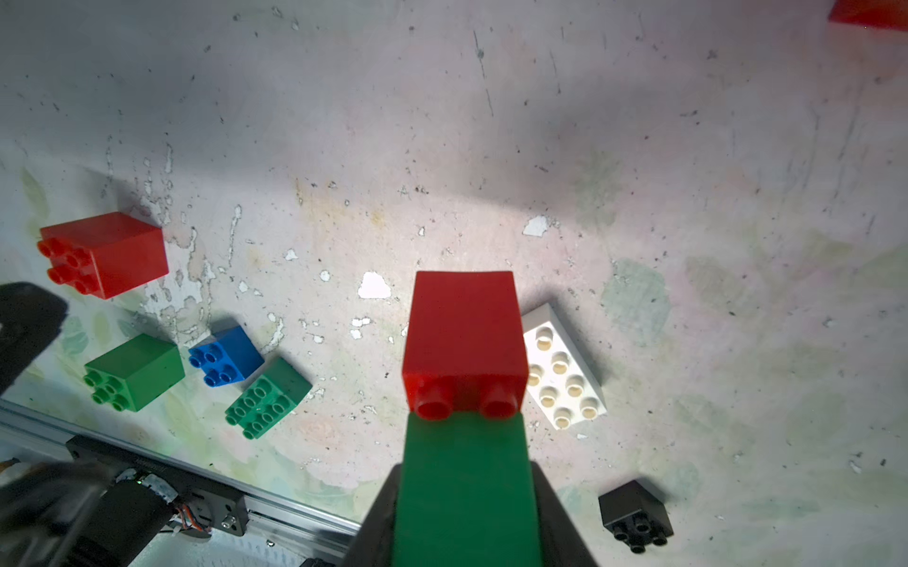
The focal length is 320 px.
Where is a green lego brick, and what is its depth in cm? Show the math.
Pixel: (468, 516)
Endpoints: (399, 489), (533, 489)
Size in the image = 533 - 399 = 134 px
Actual size ≈ 3.0 cm
Depth = focal length * actual size / size in the image = 320 * 3.0 / 134 = 7.2 cm
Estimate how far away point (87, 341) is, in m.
0.273
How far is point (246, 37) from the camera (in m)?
0.153
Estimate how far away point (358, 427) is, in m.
0.251
